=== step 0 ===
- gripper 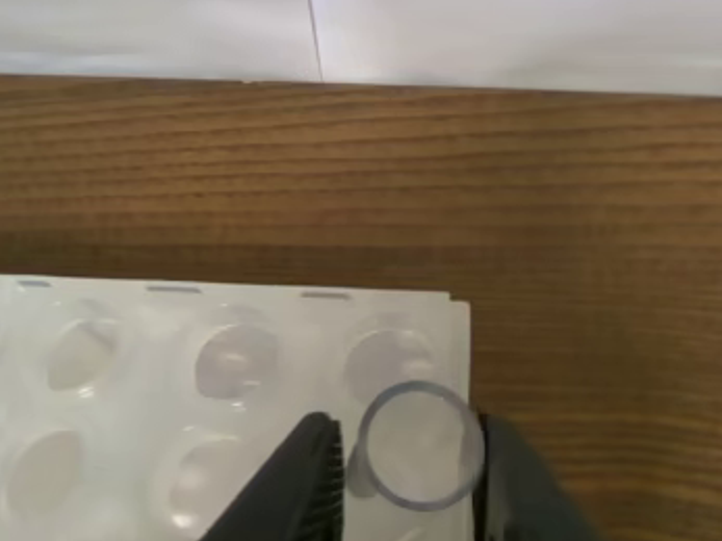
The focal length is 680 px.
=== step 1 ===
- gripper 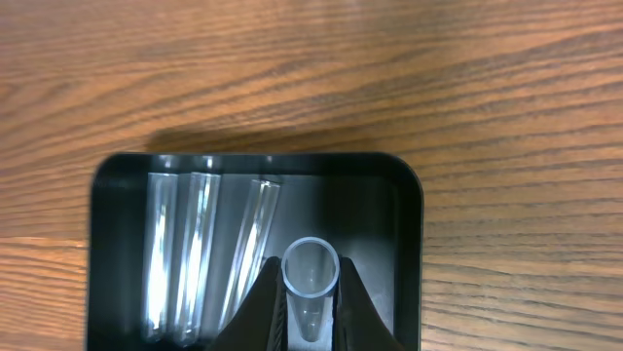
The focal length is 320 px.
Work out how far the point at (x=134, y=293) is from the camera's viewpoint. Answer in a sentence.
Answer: The distance from the camera to the point at (x=134, y=293) comes out to 213 mm.
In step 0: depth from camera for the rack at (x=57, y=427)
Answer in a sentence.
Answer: In camera coordinates, the rack at (x=57, y=427) has a depth of 135 mm.
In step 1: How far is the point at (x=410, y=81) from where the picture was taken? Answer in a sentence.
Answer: The point at (x=410, y=81) has a depth from the camera of 191 mm.
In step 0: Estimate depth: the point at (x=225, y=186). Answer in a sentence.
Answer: The point at (x=225, y=186) is at a depth of 268 mm.
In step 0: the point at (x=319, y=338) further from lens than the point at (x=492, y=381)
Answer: No.
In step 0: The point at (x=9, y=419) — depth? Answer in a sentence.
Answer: From the look of it, the point at (x=9, y=419) is 136 mm from the camera.
